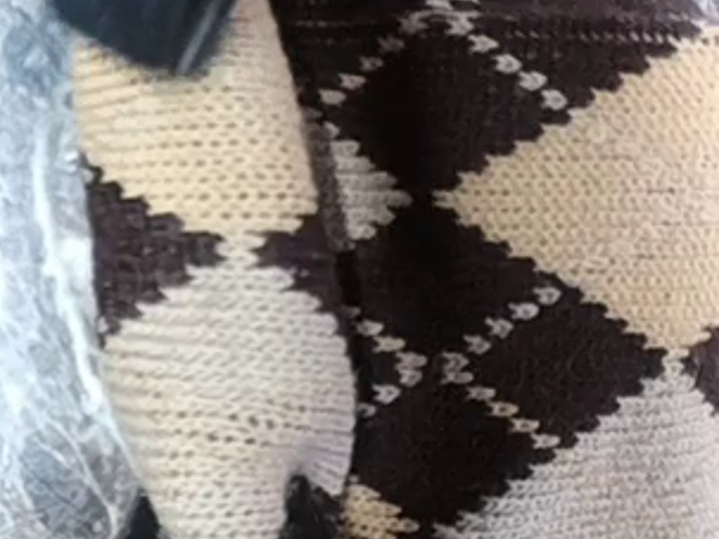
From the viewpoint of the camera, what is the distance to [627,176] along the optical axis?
87 millimetres

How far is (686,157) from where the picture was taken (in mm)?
88

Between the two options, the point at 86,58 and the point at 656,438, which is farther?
the point at 656,438

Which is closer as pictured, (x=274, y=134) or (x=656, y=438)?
(x=274, y=134)

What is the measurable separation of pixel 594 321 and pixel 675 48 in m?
0.03

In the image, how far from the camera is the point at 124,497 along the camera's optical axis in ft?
0.32

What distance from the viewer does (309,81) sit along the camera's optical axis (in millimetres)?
88

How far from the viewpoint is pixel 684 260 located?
0.296 ft

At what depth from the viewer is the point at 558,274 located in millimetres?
89

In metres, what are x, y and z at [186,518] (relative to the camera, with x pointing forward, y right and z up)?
(0.068, -0.015, -0.022)

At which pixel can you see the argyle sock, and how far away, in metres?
(592, 286), 0.089 metres

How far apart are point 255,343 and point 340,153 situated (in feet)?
0.09

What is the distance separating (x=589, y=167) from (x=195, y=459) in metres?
0.05

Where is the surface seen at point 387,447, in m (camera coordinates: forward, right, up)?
(0.091, 0.004, -0.020)

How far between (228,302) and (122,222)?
12 millimetres

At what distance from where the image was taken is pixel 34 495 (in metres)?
0.09

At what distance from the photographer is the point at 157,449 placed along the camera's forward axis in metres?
0.07
